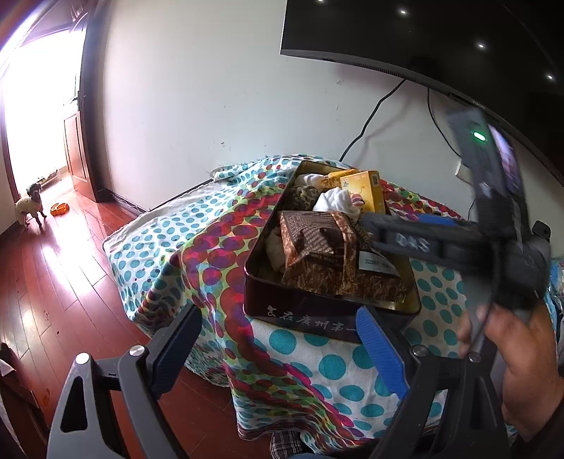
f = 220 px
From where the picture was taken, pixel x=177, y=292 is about 29.8 centimeters away.
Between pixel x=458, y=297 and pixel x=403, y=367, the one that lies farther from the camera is pixel x=458, y=297.
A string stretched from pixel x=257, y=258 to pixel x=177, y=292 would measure 17.6 centimeters.
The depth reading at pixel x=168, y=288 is 29.2 centimeters.
